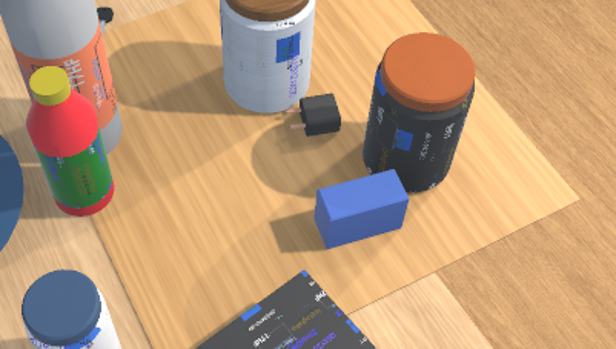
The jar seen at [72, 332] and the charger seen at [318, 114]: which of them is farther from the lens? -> charger
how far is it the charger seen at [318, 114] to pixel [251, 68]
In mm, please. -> 82
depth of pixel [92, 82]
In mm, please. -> 730
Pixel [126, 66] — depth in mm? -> 878
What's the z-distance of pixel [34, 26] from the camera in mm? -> 653
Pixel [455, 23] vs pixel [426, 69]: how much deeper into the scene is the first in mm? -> 1066
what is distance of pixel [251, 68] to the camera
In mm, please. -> 792
